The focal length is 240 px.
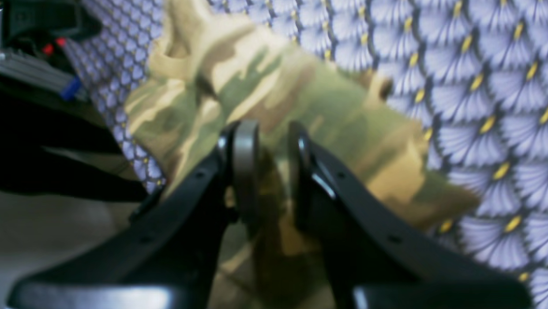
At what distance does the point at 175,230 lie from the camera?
6.1cm

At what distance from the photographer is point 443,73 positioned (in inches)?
6.04

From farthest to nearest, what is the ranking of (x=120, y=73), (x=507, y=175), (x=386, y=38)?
1. (x=120, y=73)
2. (x=386, y=38)
3. (x=507, y=175)

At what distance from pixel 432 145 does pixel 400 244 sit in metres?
0.12

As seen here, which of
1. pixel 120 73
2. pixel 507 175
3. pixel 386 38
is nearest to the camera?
pixel 507 175

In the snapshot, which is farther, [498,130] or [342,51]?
[342,51]

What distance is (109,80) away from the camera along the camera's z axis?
0.34 metres

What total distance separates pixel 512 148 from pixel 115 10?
507mm

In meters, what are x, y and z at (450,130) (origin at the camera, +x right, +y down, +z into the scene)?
(0.105, -0.014, 0.144)

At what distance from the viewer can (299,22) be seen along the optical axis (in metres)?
0.21

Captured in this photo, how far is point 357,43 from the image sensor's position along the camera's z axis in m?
0.18

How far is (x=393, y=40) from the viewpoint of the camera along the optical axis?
0.17 m

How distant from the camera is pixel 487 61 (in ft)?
0.47

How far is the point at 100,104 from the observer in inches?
13.25

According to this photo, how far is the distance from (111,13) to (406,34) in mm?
438

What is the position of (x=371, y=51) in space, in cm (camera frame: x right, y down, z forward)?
(7.2, -7.6, 18.0)

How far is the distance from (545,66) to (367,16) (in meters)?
0.11

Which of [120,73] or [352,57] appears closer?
[352,57]

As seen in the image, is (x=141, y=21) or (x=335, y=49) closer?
(x=335, y=49)

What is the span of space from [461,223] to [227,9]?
0.907 ft

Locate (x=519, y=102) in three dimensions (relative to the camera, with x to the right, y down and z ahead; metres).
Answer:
(0.135, -0.029, 0.132)

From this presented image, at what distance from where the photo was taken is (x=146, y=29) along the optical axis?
0.33 m

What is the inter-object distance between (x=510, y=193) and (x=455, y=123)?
4.6cm
